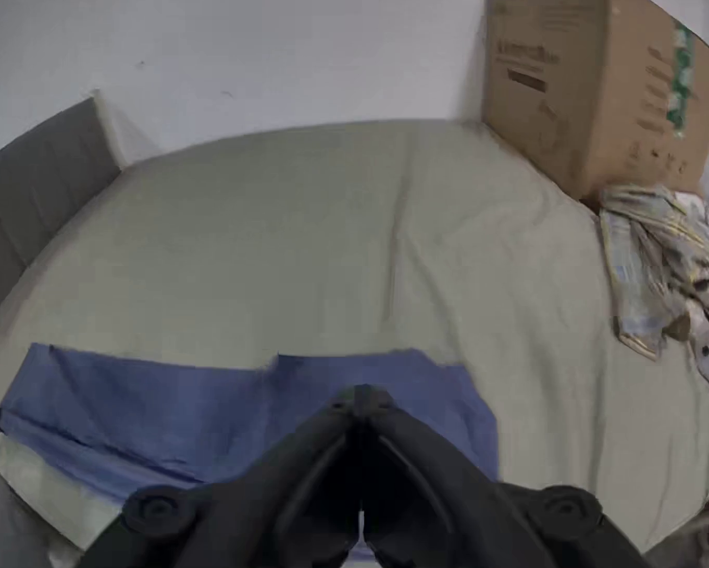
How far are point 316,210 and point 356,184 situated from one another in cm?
11.6

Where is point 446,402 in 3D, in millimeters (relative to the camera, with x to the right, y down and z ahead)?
(85, 112, 255)

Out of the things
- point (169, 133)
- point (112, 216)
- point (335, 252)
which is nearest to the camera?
point (335, 252)

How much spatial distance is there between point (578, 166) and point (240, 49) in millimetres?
1052

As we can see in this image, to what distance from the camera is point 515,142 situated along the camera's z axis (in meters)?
0.719

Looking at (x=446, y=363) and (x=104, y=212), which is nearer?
(x=446, y=363)

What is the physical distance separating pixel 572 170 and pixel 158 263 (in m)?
0.844

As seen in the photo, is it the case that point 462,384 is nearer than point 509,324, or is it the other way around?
point 462,384

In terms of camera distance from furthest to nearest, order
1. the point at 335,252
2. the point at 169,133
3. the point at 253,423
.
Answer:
the point at 169,133
the point at 335,252
the point at 253,423

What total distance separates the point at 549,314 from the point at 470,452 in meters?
0.201

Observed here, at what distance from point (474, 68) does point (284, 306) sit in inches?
40.69

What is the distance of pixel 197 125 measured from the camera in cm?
91.7

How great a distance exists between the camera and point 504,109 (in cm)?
74.3

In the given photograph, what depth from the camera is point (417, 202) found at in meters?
0.508

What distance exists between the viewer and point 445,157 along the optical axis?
26.10 inches

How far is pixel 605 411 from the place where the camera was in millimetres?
215

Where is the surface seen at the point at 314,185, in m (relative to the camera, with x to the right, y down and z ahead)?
(-0.083, -0.202, 0.583)

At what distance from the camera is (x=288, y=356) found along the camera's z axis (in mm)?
304

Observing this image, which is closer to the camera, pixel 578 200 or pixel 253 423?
pixel 253 423

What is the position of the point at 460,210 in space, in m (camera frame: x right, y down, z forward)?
(0.185, -0.125, 0.482)

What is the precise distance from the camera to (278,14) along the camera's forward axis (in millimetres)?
666

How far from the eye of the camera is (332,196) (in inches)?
21.30

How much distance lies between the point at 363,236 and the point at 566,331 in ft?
1.023
